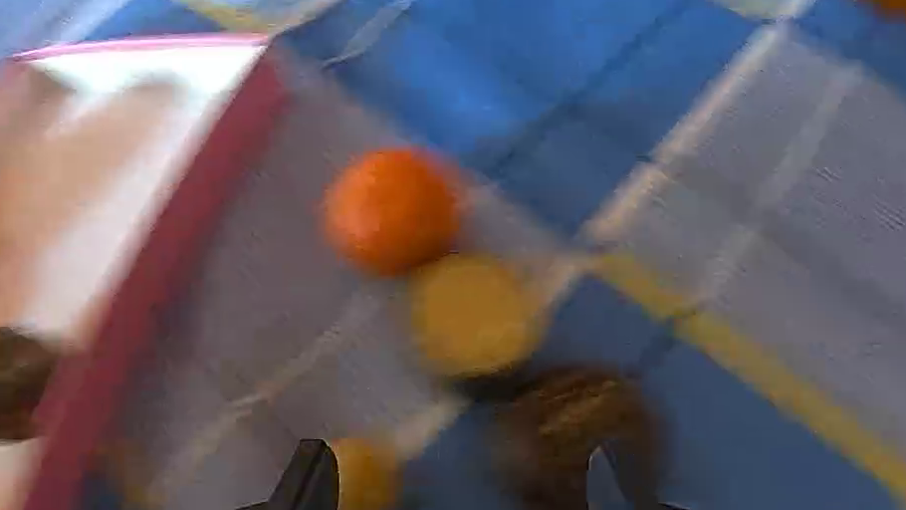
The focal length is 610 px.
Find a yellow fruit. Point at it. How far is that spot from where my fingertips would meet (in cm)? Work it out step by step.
Where the fingertips would meet: at (467, 458), depth ≈ 12.9 cm
Yellow fruit: at (471, 314), depth ≈ 15.9 cm
Ahead = object depth - fingertip depth = 15.9 - 12.9 = 3.0 cm
Right of the fingertips ≈ 0.1 cm
Down from the fingertips ≈ -3.0 cm
Total distance = √(ahead² + right² + down²) = √(3.0² + 0.1² + (-3.0)²) = 4.2 cm
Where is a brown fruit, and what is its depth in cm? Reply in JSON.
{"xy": [570, 426], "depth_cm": 14.5}
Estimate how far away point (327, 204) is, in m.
0.209
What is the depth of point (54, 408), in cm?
14.9
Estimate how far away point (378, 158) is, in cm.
17.6
